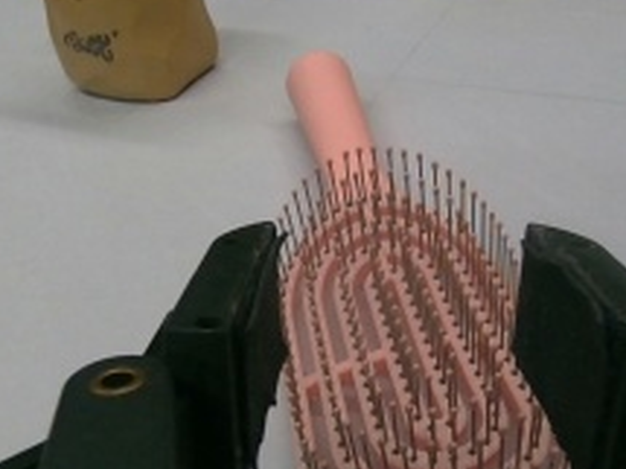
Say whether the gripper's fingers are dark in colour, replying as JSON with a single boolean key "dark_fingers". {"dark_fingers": true}
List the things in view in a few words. pink hairbrush, tan object with dark markings, dark gripper fingers, pale surface
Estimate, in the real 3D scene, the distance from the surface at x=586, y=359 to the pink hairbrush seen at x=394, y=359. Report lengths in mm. About 93 mm
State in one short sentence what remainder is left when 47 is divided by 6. Dividing 47 by 6 leaves a remainder of 5.
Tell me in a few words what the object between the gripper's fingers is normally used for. brushing or detangling hair
